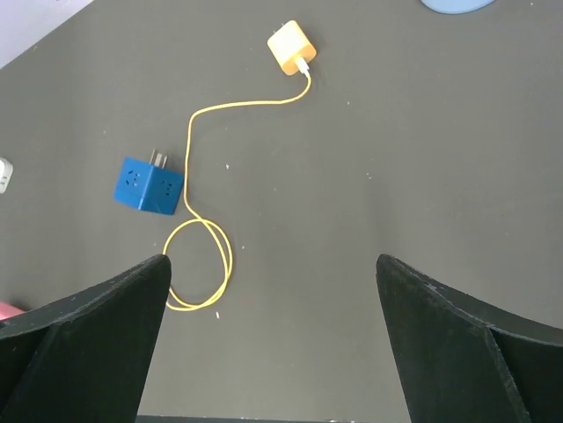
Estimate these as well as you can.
Q: If the photo were cut vertically halfway between the blue block @ <147, 187> and the yellow charger block @ <290, 44>, would the yellow charger block @ <290, 44> be on the right or left piece?
A: right
Q: Suppose the frame gets spun around a half turn. Would the yellow charger block @ <290, 44> then be to the right or left of the blue block @ <147, 187>?
A: left
Q: Reading the photo row by row from the top, which of the blue block @ <147, 187> or the yellow charger block @ <290, 44> would you reach first?
A: the yellow charger block
Q: Reading the picture downward from its upper edge, which comes last, the yellow charger block @ <290, 44> or the blue block @ <147, 187>?
A: the blue block
